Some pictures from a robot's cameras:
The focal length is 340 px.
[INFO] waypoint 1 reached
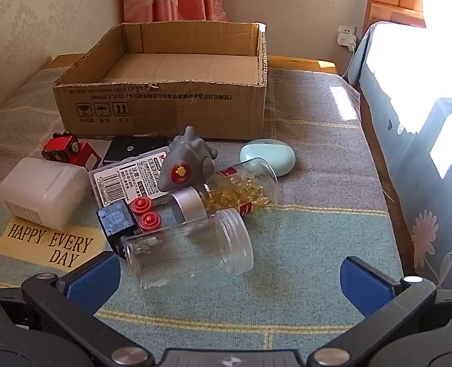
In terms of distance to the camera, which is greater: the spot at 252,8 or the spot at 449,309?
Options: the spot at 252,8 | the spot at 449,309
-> the spot at 252,8
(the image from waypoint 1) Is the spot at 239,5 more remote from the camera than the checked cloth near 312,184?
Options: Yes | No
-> Yes
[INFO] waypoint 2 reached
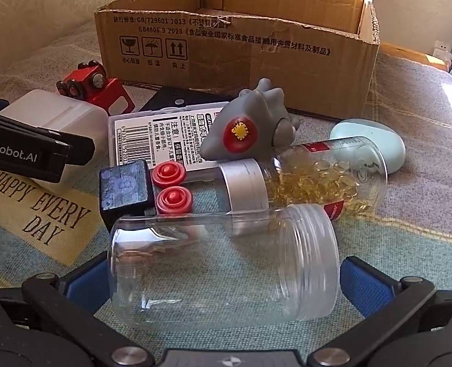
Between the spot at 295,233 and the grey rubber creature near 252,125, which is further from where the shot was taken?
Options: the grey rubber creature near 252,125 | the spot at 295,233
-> the grey rubber creature near 252,125
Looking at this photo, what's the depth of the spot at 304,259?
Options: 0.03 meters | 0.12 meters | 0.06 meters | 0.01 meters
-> 0.12 meters
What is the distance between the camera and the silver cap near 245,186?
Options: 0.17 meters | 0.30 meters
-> 0.17 meters
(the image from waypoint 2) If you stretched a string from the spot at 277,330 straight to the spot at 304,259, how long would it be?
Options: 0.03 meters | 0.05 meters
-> 0.05 meters
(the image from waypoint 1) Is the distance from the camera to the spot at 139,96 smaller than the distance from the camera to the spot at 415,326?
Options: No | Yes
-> No
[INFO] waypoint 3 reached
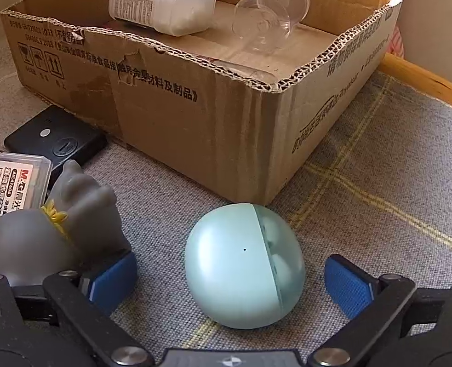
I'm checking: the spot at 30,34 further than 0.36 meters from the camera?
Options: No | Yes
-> No
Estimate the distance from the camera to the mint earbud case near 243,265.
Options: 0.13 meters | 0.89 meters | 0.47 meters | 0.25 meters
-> 0.13 meters
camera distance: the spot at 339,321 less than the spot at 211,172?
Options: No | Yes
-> Yes
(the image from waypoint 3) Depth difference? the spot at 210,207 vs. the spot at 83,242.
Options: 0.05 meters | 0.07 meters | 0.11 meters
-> 0.05 meters
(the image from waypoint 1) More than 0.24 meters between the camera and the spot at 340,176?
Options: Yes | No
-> Yes
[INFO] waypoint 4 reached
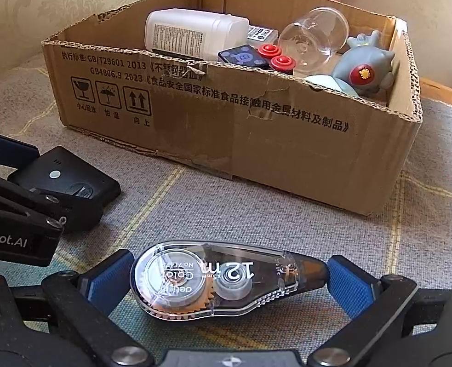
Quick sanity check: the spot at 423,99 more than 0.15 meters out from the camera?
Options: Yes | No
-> Yes
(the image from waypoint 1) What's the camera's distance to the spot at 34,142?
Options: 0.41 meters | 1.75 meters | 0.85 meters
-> 0.41 meters
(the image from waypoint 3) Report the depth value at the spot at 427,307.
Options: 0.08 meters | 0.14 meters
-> 0.08 meters
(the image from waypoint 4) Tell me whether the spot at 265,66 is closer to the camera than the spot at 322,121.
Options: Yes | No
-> No
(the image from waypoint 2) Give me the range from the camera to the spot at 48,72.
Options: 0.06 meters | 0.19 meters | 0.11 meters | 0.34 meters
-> 0.34 meters
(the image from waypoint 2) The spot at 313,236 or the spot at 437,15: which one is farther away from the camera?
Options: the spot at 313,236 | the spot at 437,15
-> the spot at 437,15
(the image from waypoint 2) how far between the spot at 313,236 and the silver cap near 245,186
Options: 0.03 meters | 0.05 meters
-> 0.05 meters
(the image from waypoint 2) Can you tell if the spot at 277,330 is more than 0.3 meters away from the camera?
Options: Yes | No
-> No
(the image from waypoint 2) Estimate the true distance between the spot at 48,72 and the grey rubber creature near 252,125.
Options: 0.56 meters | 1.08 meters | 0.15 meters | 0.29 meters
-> 0.29 meters
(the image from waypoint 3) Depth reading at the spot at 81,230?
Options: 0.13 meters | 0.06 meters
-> 0.13 meters
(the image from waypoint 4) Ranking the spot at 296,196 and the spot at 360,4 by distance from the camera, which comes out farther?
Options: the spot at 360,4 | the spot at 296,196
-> the spot at 360,4
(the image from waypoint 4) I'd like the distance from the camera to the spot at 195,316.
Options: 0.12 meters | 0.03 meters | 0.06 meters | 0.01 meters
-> 0.12 meters
